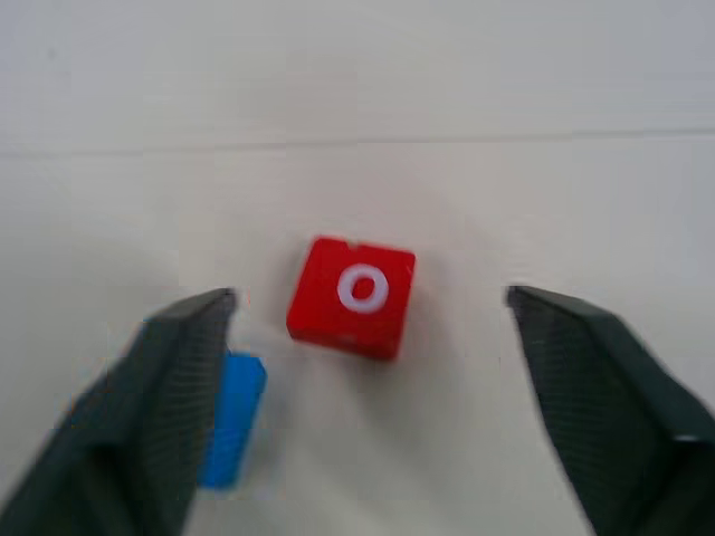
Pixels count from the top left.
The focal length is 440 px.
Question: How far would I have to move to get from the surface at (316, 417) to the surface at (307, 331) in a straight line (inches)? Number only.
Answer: 0.9

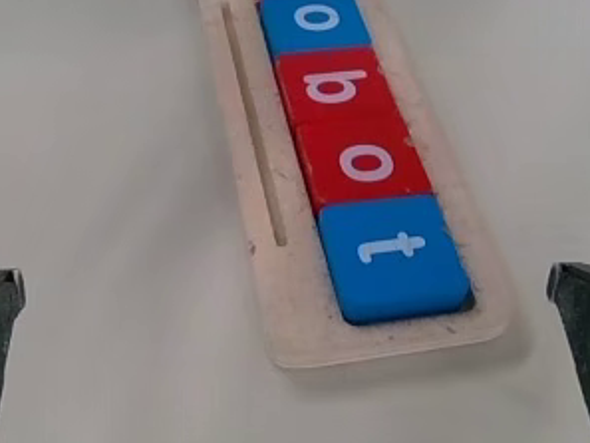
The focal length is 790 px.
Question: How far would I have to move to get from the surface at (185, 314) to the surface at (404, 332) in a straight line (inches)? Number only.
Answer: 2.0

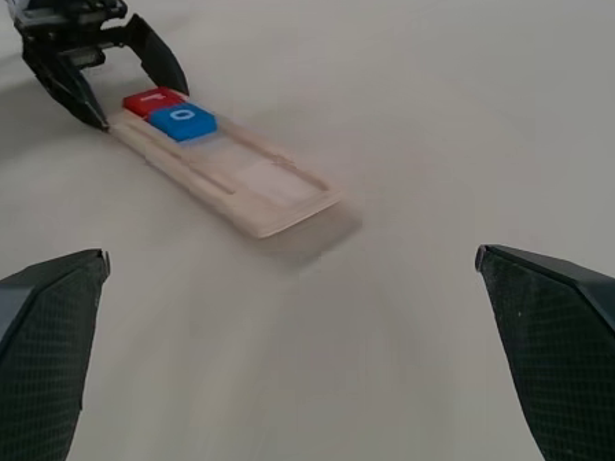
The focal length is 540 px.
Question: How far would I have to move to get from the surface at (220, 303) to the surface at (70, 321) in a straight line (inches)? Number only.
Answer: 5.5

